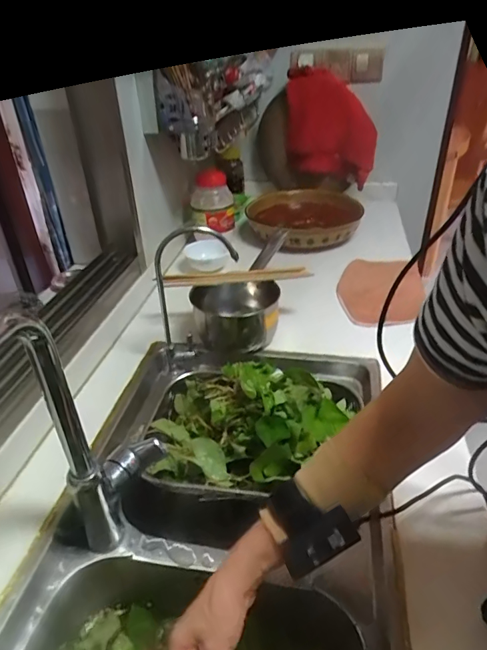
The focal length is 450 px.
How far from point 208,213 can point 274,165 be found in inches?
15.22

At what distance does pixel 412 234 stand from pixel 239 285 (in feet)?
2.758

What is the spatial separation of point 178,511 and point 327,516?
35.8 centimetres

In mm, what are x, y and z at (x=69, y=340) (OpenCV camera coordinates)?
(-285, 26, 734)

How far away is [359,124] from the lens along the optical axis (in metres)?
1.266

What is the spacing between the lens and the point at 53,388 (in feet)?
1.357

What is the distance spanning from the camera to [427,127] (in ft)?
4.733

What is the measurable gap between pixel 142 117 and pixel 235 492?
30.32 inches

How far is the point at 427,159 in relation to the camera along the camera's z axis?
147.0 centimetres

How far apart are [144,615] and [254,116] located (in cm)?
127.9

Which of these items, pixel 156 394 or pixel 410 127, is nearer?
pixel 156 394

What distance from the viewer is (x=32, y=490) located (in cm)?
86.7

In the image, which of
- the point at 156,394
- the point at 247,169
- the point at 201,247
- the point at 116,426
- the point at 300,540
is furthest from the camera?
the point at 247,169

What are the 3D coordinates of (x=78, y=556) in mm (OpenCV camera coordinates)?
(-196, 274, 531)

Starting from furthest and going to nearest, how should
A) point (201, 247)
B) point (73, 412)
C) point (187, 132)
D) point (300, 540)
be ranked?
point (201, 247), point (187, 132), point (73, 412), point (300, 540)

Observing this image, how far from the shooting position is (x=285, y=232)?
0.973m

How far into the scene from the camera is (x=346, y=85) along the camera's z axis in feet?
4.156

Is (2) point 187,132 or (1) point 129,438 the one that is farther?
(2) point 187,132

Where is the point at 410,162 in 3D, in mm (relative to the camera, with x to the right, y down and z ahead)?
(531, -517, 1423)

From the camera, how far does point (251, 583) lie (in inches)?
17.13

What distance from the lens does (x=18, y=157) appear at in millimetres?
1334

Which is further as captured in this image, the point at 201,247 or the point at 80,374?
the point at 201,247

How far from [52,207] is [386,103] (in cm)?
134.7
